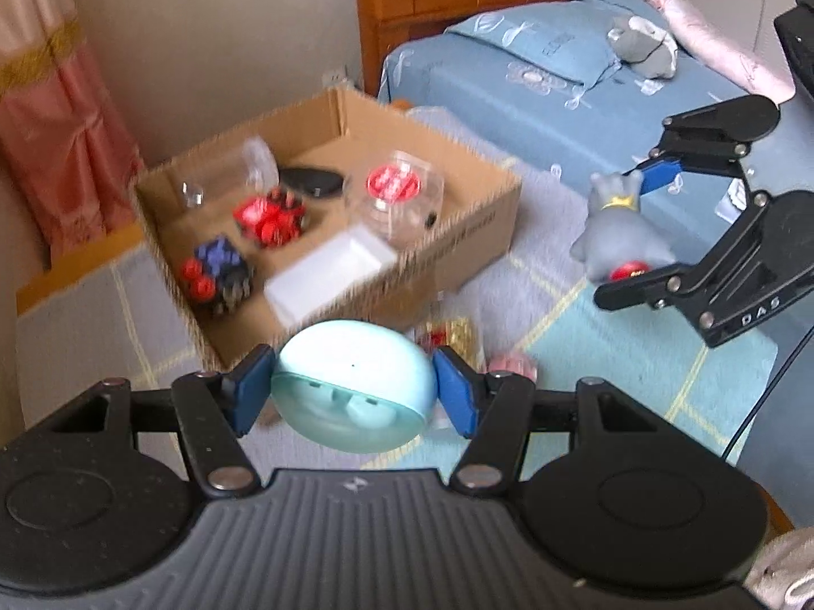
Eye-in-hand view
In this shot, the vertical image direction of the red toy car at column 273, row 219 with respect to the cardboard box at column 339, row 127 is down.
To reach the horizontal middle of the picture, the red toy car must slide right.
